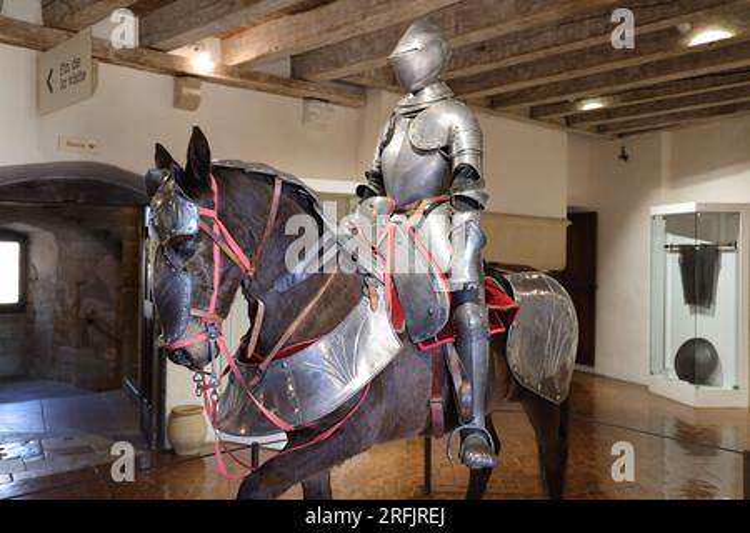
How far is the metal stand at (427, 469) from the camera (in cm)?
400.4
